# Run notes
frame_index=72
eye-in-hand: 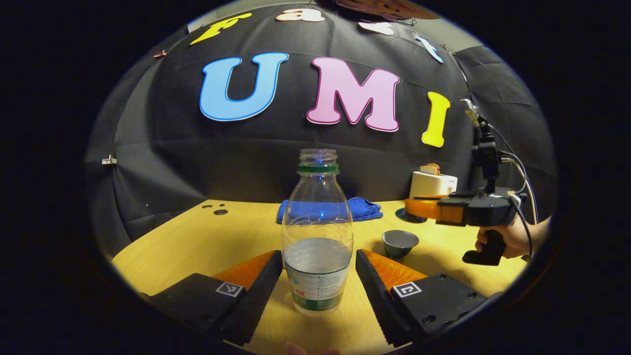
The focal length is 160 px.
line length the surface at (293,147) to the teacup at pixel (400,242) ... 44 cm
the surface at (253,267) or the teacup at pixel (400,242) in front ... The surface at (253,267)
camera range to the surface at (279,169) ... 54 cm
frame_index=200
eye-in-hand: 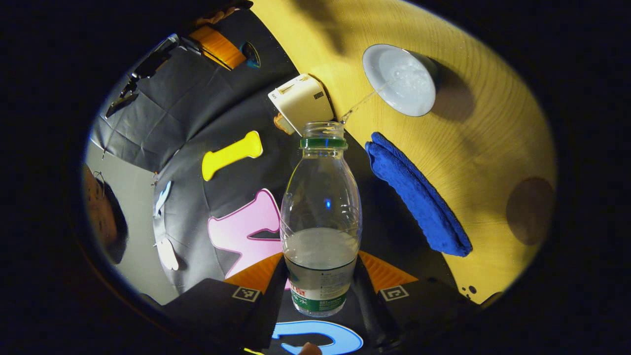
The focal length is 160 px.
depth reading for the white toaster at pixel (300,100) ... 42 cm
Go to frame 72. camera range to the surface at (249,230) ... 38 cm
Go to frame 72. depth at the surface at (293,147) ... 51 cm
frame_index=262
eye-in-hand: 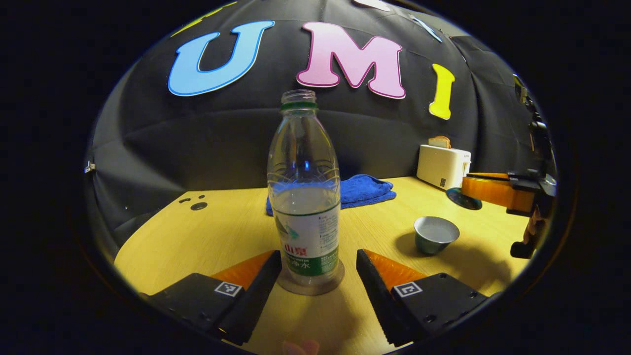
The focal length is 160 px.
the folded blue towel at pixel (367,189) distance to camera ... 42 cm
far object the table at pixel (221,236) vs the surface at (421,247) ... The table at pixel (221,236)
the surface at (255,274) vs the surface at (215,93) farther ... The surface at (215,93)
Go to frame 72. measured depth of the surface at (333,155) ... 12 cm
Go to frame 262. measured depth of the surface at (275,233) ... 27 cm
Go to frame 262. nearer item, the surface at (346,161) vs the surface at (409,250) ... The surface at (409,250)
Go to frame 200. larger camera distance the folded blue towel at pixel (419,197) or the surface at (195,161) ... The surface at (195,161)
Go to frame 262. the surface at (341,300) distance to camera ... 13 cm
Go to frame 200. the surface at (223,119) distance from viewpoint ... 64 cm
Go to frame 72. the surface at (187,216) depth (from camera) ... 39 cm
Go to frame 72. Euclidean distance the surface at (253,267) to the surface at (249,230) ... 31 cm
